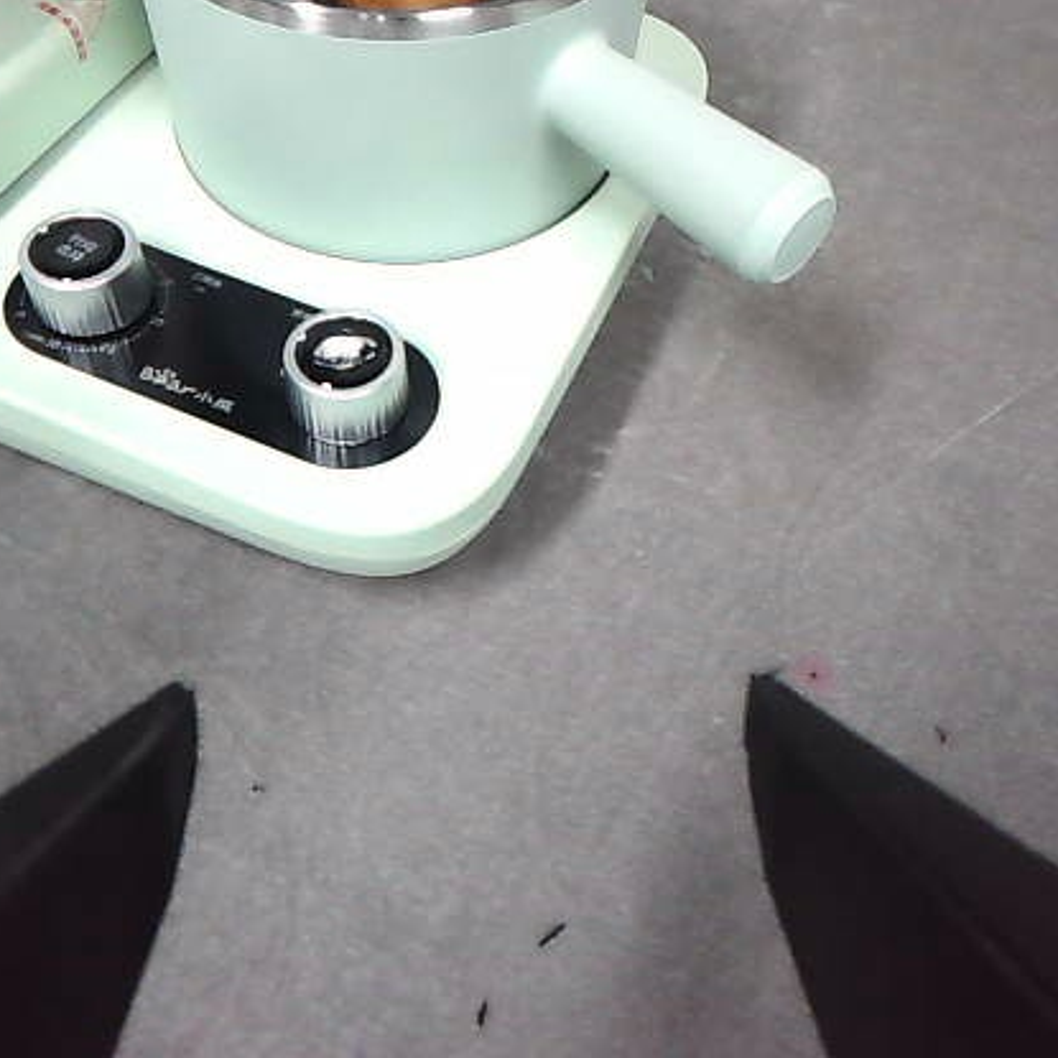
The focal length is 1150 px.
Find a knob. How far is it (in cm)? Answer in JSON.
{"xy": [82, 266], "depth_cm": 32.2}
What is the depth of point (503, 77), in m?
0.306
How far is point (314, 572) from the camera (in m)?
0.352
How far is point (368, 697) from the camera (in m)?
0.328
